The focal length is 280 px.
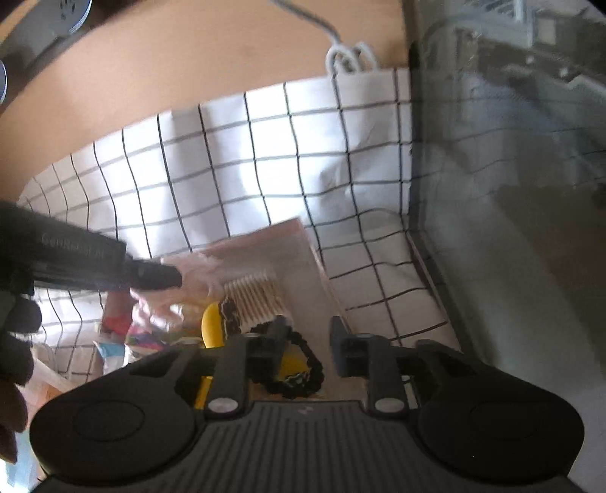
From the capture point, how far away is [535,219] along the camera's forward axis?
10.3cm

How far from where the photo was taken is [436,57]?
133 millimetres

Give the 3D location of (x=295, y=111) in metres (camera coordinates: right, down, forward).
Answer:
(-0.011, -0.127, 0.221)

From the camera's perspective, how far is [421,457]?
4.1 centimetres

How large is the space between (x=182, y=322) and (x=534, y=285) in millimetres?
210

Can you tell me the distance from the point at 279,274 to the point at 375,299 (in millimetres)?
93

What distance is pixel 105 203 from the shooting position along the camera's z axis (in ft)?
0.892

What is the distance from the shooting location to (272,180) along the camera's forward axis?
0.894 feet

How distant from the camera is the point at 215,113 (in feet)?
0.787

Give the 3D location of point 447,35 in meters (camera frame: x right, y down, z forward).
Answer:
(0.085, -0.136, 0.115)

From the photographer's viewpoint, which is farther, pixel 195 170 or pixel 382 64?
pixel 195 170

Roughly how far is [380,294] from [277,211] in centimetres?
13.4

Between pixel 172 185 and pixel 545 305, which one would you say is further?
pixel 172 185

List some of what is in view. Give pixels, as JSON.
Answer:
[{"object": "black beaded hair tie", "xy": [299, 364]}]

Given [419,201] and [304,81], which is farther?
[419,201]

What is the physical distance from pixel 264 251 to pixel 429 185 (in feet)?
0.512

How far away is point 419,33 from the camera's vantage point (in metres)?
0.129

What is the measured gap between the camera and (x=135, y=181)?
0.254m
